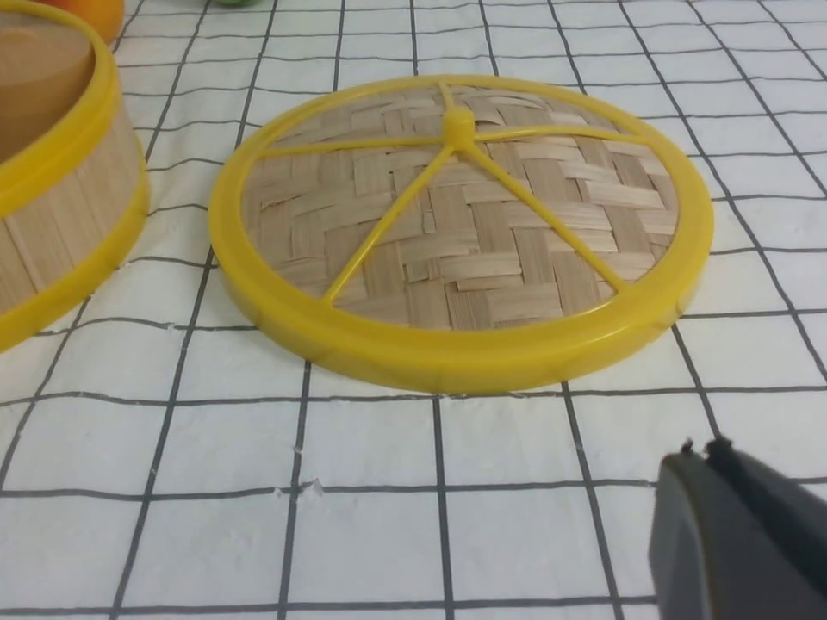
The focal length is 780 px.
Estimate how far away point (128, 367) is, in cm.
30.0
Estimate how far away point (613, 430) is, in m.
0.272
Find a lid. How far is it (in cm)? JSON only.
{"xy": [474, 265], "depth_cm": 29.5}
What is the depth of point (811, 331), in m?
0.304
